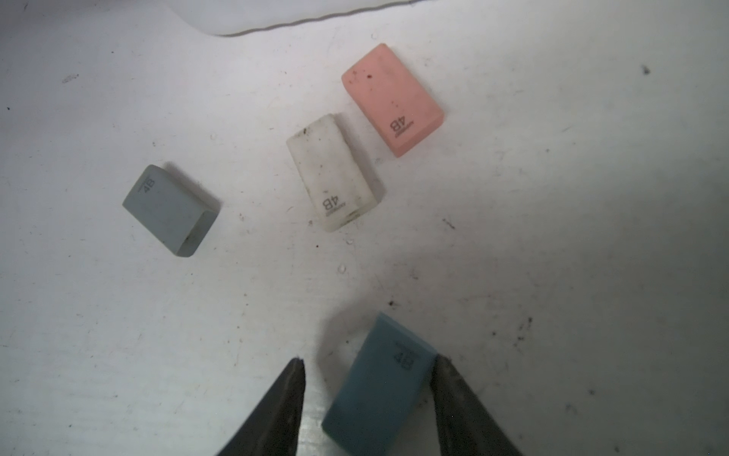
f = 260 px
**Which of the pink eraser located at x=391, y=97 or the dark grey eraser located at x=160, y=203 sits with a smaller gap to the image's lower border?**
the dark grey eraser

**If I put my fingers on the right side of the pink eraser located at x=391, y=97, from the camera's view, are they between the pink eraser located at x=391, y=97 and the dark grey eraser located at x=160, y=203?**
no

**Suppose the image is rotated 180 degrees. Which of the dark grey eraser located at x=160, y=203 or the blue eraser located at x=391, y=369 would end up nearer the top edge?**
the blue eraser

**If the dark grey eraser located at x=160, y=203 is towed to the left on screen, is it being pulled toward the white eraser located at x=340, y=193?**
no

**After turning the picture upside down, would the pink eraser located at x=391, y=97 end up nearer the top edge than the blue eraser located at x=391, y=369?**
no

